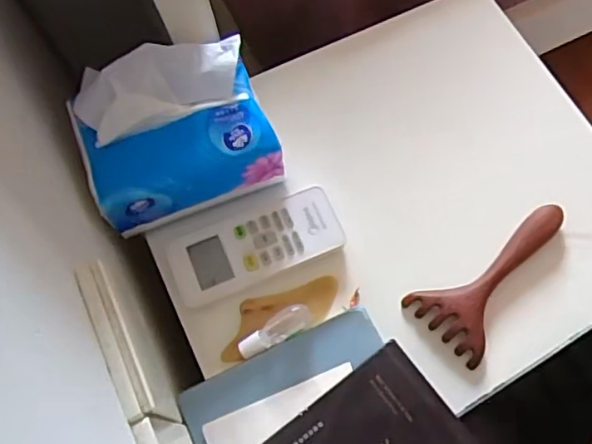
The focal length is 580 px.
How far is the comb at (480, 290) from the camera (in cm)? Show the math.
Endpoints: (562, 208), (441, 338)
True span ≈ 13.3 cm
Apparent span = √((562 - 441)² + (338 - 208)²) = 178 px
Depth = focal length × true span / apparent span = 580 × 13.3 / 178 = 43.3 cm
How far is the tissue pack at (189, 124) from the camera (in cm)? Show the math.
Endpoints: (83, 164), (256, 99)
True span ≈ 13.6 cm
Apparent span = √((256 - 83)² + (164 - 99)²) = 185 px
Depth = focal length × true span / apparent span = 580 × 13.6 / 185 = 42.6 cm
